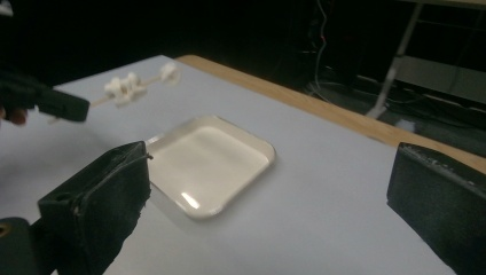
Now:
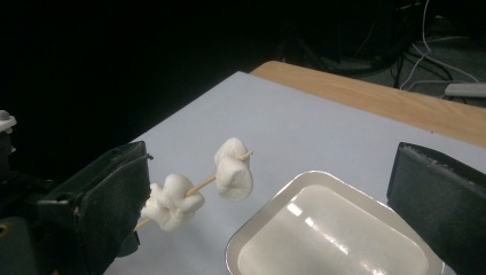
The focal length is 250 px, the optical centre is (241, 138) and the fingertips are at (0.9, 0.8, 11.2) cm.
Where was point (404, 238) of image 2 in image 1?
[262, 156]
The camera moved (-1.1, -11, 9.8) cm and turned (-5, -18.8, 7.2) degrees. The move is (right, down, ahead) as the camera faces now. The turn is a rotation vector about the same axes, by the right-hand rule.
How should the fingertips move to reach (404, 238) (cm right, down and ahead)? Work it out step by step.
In image 1: (262, 156)
Lens distortion: small
With the camera's turn undone = (262, 156) rotated by (5, 18.8, -7.2) degrees = (351, 126)
Disparity in y = 126 - 238 = -112 px
Pixels from centre = 126 - 138 = -12 px
Depth = (focal length · move down - pixels from centre · move ahead) / disparity = (250 · (-11) - (-12) · 9.8) / (-112) = (-2750 - (-117.6)) / (-112) = -2632.4 / (-112) = 23.5 cm
Right of the camera ≈ 15.4 cm
Down from the camera ≈ 9.6 cm
From the fingertips = (right, down, depth) - fingertips = (15.4, 9.6, 23.5) - (0.9, 0.8, 11.2) = (14.5, 8.8, 12.3) cm
Would the fingertips close on that exact spot? no
